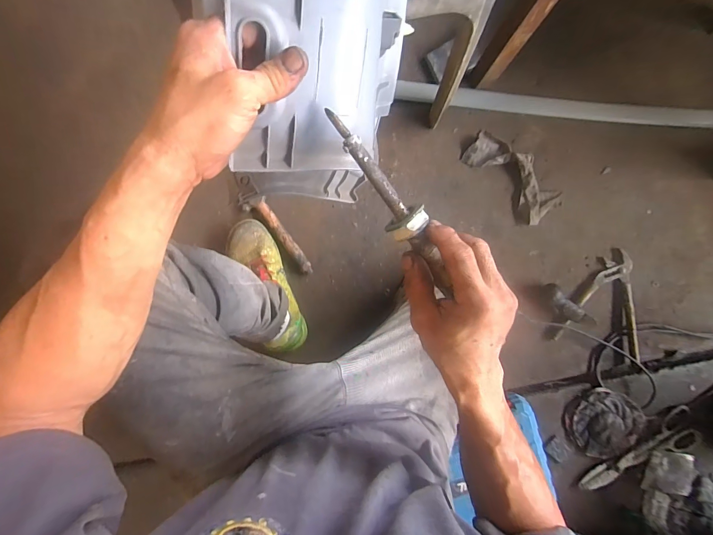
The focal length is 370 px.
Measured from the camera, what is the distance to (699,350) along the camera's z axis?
31.32 inches

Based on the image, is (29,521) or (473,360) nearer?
(29,521)

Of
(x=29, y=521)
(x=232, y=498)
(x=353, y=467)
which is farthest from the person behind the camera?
(x=353, y=467)

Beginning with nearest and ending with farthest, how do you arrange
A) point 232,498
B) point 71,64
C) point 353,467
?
point 232,498
point 353,467
point 71,64

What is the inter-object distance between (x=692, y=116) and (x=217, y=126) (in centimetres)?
99.0

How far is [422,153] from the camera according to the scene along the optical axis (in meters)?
0.77

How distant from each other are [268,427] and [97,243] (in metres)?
0.30

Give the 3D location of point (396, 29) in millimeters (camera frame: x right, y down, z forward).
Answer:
(35, -205, 318)

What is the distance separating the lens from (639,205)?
77.6cm

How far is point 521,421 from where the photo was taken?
714mm

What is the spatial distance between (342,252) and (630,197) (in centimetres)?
61.4

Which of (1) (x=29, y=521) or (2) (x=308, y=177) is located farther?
(2) (x=308, y=177)

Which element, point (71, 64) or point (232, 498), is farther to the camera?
point (71, 64)

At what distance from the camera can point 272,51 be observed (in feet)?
0.82

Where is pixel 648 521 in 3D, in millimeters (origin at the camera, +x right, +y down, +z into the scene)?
(615, 535, 774)

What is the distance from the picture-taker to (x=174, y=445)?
38.6 centimetres

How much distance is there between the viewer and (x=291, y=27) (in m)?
0.25

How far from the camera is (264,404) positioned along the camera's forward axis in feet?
1.43

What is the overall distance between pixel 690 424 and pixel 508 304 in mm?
831

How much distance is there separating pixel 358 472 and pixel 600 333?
0.65 m

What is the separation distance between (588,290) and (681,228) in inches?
9.70

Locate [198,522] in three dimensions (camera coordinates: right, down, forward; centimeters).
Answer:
(-11.0, 17.7, 25.5)

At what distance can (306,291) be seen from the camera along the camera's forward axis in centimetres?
76.5
